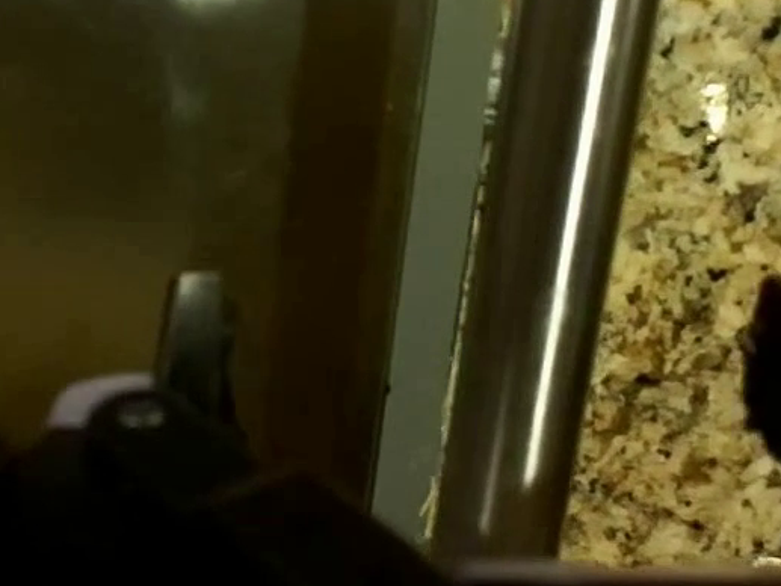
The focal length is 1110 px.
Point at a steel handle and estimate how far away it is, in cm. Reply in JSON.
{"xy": [591, 70], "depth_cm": 14.8}
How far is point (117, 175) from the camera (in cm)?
20.1
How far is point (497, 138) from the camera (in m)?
0.16
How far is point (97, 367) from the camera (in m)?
0.21
